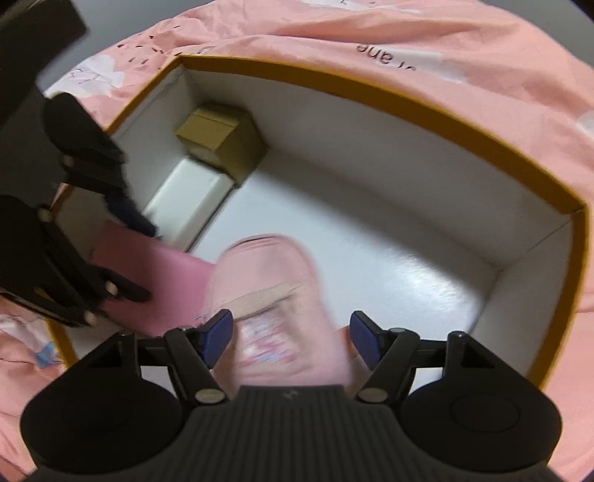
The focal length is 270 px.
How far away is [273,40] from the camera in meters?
0.27

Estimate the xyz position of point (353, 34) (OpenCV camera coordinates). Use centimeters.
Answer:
(8.1, -28.6, 28.1)

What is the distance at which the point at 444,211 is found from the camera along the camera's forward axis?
0.510ft

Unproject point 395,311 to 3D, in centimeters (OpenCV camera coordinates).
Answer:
(7.2, 4.2, 18.0)

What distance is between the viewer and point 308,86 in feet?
0.44

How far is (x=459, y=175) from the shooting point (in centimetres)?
12.0

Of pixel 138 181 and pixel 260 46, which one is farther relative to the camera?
pixel 260 46

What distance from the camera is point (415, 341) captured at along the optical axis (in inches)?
3.23

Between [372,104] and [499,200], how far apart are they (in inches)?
3.17

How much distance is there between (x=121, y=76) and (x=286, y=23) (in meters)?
0.27

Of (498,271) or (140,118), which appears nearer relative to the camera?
(498,271)

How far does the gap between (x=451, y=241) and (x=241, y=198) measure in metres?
0.17

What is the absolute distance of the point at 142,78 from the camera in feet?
1.08

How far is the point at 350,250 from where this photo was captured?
0.20 m

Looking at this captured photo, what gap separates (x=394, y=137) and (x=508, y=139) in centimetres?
15.5

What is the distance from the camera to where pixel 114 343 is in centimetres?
7.1

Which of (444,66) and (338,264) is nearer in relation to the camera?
(338,264)

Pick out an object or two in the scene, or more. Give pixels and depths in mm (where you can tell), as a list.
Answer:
- flat pink wallet [159,267]: 174 mm
- soft pink pouch [267,267]
- orange-rimmed box [371,129]: 137 mm
- white box [185,196]: 224 mm
- small gold box [218,141]: 197 mm
